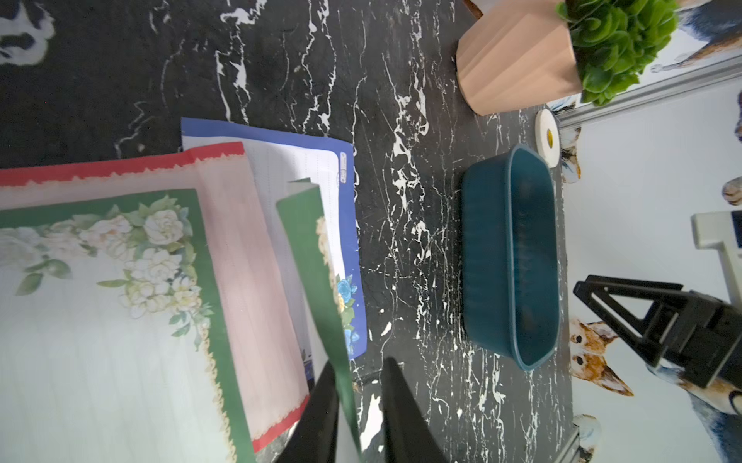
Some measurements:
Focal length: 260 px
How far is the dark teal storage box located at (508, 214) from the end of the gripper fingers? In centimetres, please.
approximately 25 centimetres

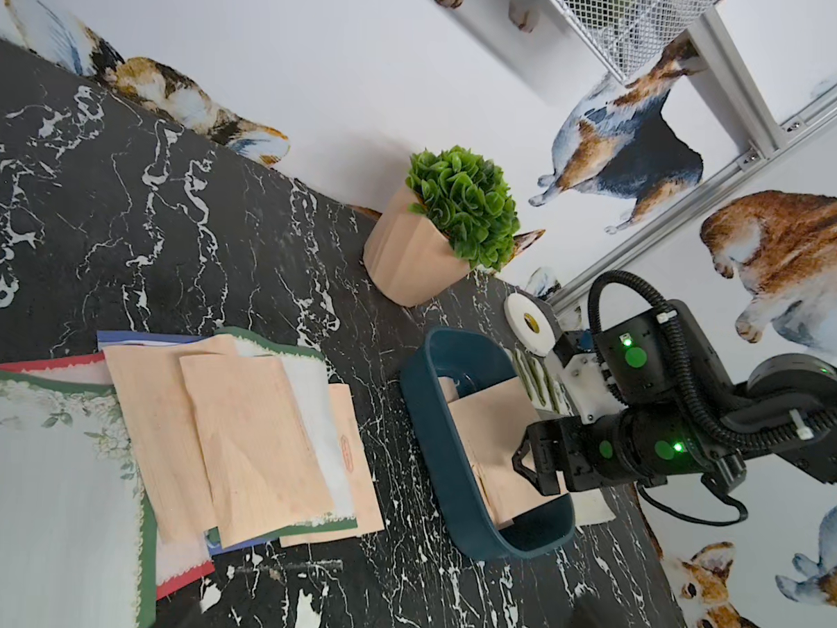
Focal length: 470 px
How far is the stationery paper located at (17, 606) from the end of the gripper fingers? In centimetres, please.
approximately 25 centimetres

